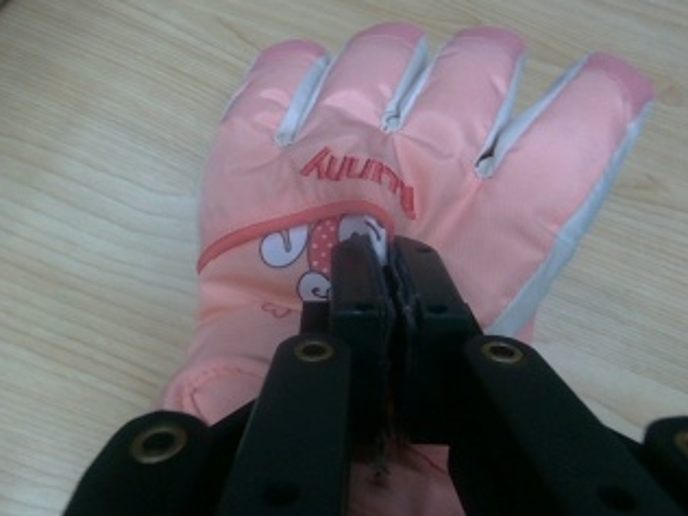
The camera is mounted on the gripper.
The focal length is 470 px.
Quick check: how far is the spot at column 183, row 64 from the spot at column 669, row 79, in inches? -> 9.8 inches
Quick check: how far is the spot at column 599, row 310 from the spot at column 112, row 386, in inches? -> 7.4 inches
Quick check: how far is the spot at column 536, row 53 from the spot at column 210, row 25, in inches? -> 6.6 inches
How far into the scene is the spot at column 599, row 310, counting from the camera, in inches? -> 7.7 inches
